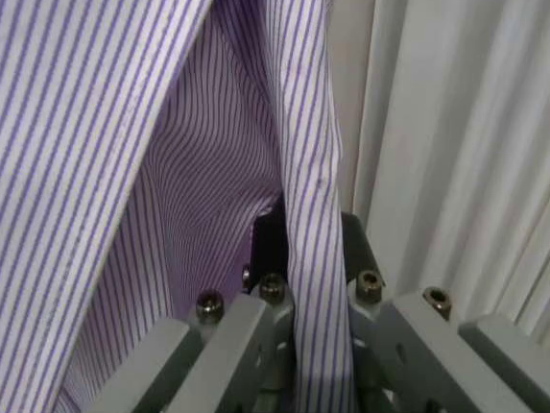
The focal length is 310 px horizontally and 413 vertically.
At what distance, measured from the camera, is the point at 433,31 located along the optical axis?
406 millimetres

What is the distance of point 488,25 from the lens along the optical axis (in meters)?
0.371

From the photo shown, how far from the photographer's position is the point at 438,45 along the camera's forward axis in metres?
0.409

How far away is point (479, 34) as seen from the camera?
0.378 metres
